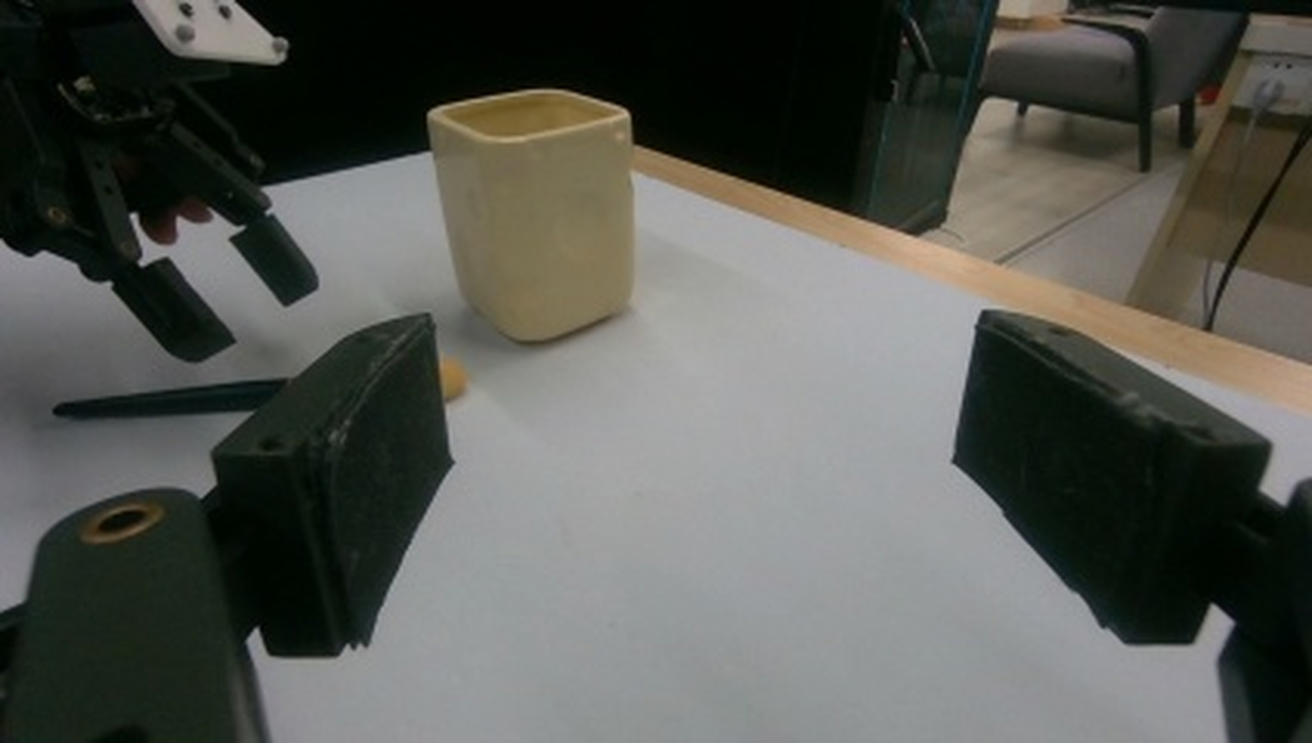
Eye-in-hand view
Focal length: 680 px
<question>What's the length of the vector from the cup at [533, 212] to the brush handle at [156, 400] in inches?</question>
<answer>The distance of the cup from the brush handle is about 7.7 in.</answer>
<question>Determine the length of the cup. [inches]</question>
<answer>The estimated length of the cup is 5.4 in.</answer>
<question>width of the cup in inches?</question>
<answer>The estimated width of the cup is 3.8 in.</answer>
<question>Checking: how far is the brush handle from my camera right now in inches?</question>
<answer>As far as I can tell, the brush handle is 12.1 in from the camera.</answer>
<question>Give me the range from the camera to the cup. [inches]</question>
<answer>The cup sits 12.3 in from the camera.</answer>
